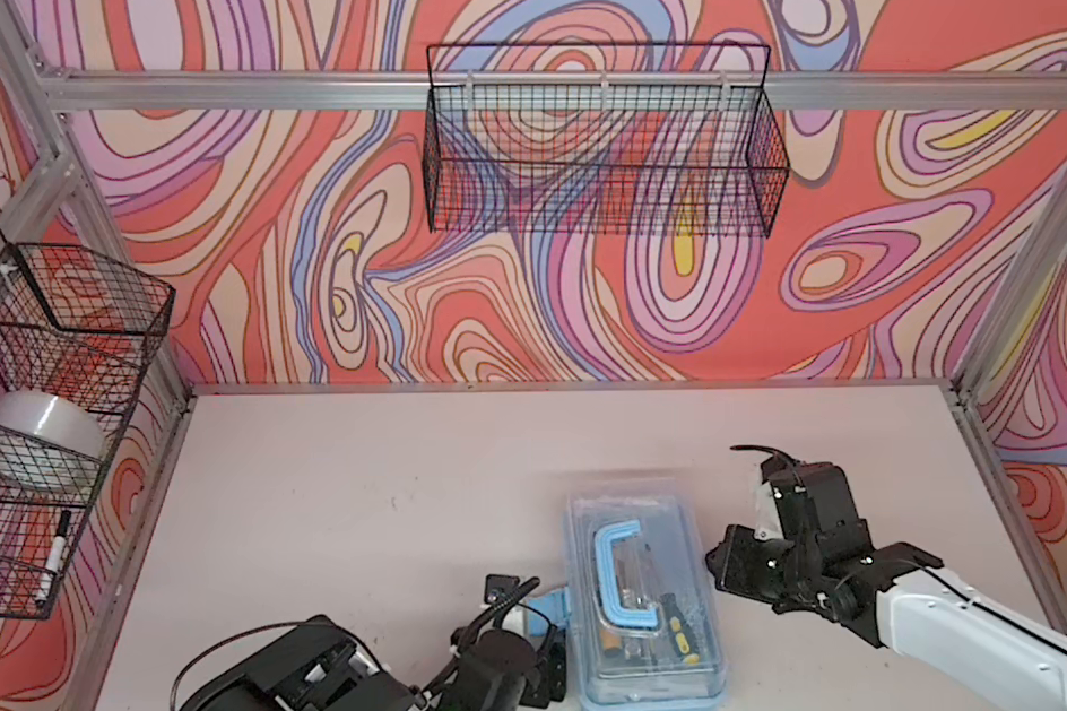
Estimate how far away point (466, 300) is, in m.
1.167
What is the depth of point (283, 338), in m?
1.212
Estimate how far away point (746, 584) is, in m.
0.814
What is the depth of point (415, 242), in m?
1.104
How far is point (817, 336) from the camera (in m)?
1.225
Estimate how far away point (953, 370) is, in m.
1.277
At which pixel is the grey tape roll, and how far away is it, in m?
(46, 439), 0.730 m
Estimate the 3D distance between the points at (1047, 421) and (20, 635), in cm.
128.1
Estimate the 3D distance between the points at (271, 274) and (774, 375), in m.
0.753
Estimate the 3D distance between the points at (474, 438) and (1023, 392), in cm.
78.7
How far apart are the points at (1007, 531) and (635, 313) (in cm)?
57.4
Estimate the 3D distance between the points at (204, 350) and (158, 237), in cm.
19.3
